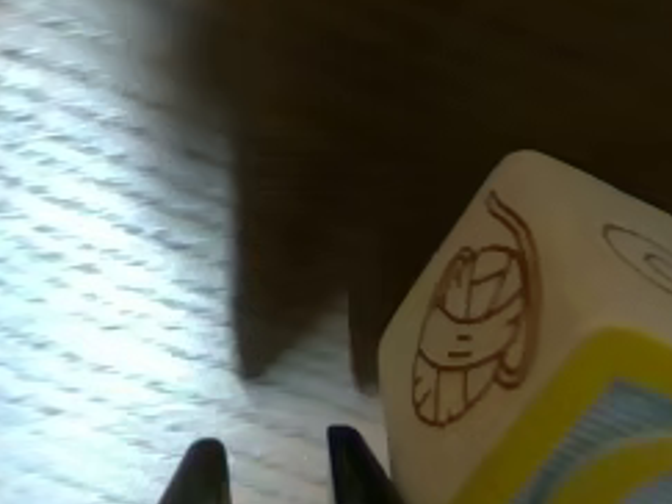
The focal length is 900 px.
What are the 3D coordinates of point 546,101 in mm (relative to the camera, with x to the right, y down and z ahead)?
(21, -15, 91)

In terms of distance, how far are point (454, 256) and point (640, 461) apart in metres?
0.026

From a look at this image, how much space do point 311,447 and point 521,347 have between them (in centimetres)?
4.4

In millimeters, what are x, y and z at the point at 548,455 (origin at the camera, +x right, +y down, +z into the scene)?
(16, 16, 74)

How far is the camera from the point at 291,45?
0.285 feet

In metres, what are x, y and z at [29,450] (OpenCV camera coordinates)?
(-0.039, 0.025, 0.112)

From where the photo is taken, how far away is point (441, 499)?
0.255 ft

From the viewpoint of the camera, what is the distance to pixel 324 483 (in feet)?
0.381

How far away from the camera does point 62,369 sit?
0.348ft

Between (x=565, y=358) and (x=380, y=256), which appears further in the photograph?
(x=380, y=256)

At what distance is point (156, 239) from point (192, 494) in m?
0.030

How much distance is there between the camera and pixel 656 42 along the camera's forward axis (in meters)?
0.088

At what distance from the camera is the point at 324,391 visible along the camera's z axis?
10.9 centimetres

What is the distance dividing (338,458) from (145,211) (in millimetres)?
33

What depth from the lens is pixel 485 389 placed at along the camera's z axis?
7.8 cm

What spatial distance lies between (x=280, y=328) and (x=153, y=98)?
0.031m

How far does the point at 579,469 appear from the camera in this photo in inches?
2.94

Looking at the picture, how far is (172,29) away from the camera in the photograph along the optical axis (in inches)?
3.37

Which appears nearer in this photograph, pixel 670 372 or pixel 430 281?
pixel 670 372

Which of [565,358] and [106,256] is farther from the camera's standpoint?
[106,256]
